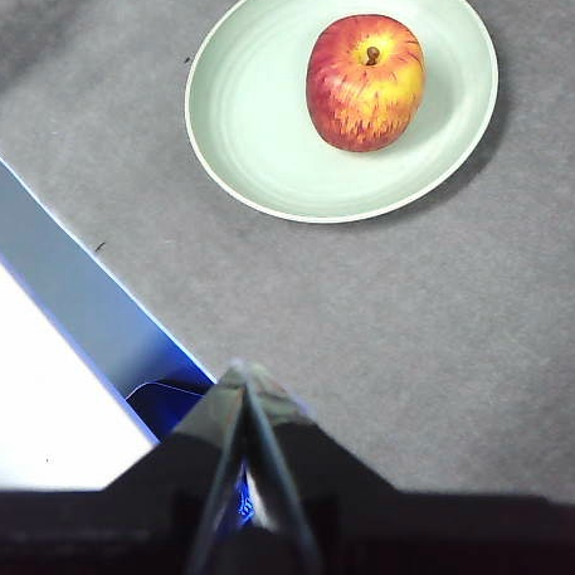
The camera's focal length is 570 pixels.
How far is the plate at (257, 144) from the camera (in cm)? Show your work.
Physical span ≈ 19.6 cm
Edges: (185, 96), (495, 96)
Span in the image = 495 - 185 = 310 px
Depth = focal length * physical span / span in the image = 570 * 19.6 / 310 = 36.0 cm
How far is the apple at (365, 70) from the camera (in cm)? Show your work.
Physical span ≈ 7.8 cm
Edges: (365, 14), (365, 151)
Span in the image = 151 - 14 = 137 px
Depth = focal length * physical span / span in the image = 570 * 7.8 / 137 = 32.5 cm
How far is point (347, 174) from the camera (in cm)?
37.2
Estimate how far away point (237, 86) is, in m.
0.41
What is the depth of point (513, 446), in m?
0.30
